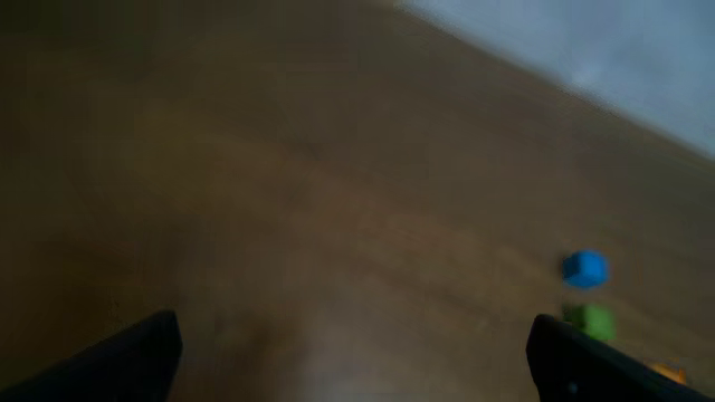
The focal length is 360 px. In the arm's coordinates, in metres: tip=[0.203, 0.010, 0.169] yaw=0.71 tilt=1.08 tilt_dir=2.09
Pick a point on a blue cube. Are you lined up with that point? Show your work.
Blue cube: at (583, 268)
Spot straight below the gripper: (269, 391)
Offset right in the picture: about 0.283 m
Offset up in the picture: about 0.128 m
Picture right, in the arm's axes = (cos(yaw), sin(yaw)) = (cos(0.71), sin(0.71)) = (0.758, 0.652)
Picture up, in the arm's axes = (-sin(yaw), cos(yaw)) = (-0.652, 0.758)
Move = offset right * picture right + offset up * picture up = 0.283 * (0.758, 0.652) + 0.128 * (-0.652, 0.758) = (0.131, 0.282) m
New position = tip + move = (0.203, 0.010) + (0.131, 0.282) = (0.334, 0.292) m
Distance to move = sqrt(0.131^2 + 0.282^2) = 0.311 m
Lined up (within 0.02 m)? 0.311 >= 0.02, so no
